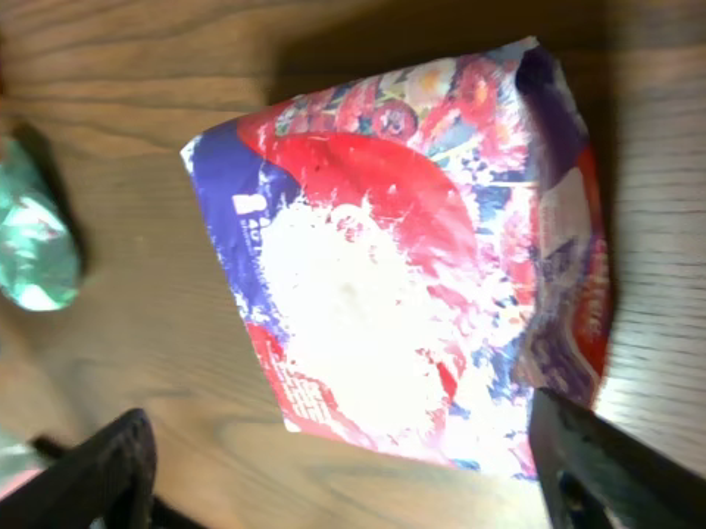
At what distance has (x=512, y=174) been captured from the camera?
109mm

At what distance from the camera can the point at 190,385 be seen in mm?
351

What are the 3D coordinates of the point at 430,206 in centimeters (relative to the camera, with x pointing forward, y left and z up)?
(12.1, -1.9, 1.5)

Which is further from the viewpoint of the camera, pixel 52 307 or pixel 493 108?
pixel 52 307

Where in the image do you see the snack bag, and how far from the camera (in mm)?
(419,250), 127 mm

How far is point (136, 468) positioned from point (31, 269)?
28.9 cm

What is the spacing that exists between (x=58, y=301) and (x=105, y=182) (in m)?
0.098

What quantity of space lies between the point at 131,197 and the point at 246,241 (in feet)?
0.505

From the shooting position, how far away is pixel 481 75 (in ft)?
0.352

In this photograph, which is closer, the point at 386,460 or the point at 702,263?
the point at 702,263

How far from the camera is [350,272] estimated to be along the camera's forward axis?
0.143m

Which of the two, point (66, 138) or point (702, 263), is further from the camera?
point (66, 138)

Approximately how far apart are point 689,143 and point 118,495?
0.160 meters

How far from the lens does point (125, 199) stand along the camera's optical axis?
28.2 cm

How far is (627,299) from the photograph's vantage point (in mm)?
161

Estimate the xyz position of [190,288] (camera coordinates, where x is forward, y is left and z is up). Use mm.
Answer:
(291, 101, -15)

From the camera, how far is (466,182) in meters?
0.114

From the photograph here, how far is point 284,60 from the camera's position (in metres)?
0.185
